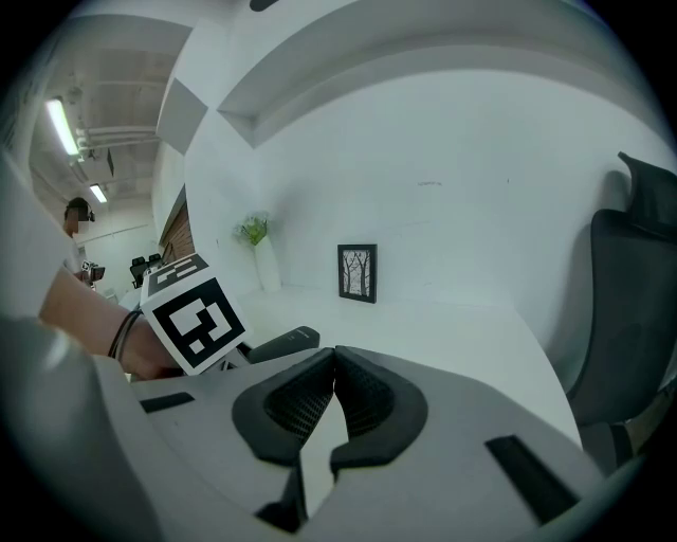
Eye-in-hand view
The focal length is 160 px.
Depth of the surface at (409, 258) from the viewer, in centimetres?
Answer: 36.5 centimetres
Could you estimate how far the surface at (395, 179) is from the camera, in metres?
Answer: 0.329 metres
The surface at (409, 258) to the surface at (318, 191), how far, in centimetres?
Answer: 31.1 centimetres
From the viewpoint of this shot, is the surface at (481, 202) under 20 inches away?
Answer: yes
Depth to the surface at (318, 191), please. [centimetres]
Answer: 43.3 centimetres
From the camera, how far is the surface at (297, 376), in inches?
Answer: 2.7 inches
